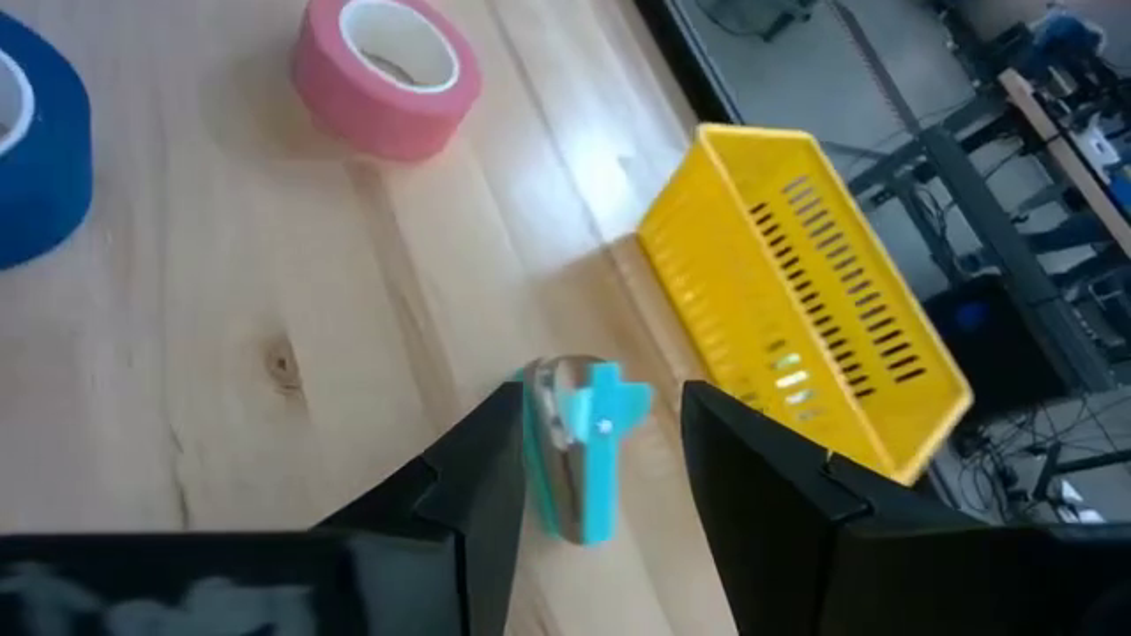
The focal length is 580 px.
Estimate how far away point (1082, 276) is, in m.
2.311
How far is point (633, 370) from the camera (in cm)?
22.8
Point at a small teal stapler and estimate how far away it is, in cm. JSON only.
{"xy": [584, 449], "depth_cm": 15.8}
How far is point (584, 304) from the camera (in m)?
0.228
